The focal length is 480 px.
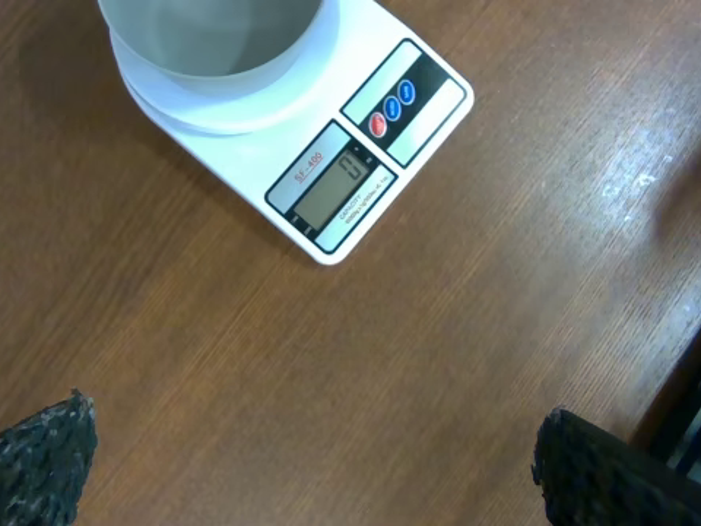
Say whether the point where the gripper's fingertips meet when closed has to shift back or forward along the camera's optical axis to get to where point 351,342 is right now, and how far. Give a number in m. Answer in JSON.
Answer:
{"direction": "forward", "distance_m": 0.208}

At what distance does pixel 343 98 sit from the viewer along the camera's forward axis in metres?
0.299

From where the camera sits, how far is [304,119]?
0.295m

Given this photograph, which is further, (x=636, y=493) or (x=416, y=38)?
(x=416, y=38)

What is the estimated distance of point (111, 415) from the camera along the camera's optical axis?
0.938ft

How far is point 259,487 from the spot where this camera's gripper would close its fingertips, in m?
0.224

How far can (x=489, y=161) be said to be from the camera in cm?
32.5

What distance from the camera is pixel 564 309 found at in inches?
12.45

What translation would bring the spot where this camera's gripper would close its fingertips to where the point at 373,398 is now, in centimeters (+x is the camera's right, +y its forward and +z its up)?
(2.0, 20.5, -5.1)

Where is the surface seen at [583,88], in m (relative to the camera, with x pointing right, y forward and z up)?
(0.161, 0.337, 0.121)

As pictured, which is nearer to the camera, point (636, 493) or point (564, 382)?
point (636, 493)

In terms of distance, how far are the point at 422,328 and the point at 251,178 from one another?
0.468 feet

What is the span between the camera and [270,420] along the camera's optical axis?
11.53 inches

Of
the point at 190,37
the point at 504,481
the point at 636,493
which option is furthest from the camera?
the point at 504,481

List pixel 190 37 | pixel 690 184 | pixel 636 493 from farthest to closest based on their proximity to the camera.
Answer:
1. pixel 690 184
2. pixel 190 37
3. pixel 636 493

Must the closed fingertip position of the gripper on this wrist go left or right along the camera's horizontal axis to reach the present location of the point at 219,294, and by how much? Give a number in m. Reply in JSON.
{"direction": "left", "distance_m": 0.078}

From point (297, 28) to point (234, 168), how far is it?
90 mm

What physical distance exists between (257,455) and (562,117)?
301 millimetres

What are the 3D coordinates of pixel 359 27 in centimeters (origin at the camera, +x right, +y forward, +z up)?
(0.6, 30.5, 15.2)

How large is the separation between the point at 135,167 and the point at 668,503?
319mm

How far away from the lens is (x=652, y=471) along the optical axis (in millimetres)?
72

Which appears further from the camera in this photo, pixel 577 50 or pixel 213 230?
pixel 577 50

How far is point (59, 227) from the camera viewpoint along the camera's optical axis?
29.8 centimetres

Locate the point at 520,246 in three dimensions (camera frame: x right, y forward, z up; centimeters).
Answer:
(11.1, 31.9, 1.1)

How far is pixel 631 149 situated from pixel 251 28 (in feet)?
0.867

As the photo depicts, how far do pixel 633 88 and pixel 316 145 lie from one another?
0.228 metres

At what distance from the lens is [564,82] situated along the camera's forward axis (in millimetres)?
336
